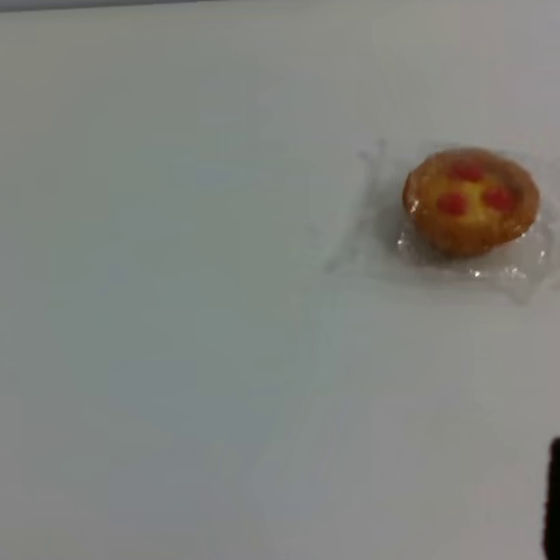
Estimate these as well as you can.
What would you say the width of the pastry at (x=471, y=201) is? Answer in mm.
Maybe 75 millimeters.
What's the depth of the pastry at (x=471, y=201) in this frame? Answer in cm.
Looks like 47.6 centimeters.
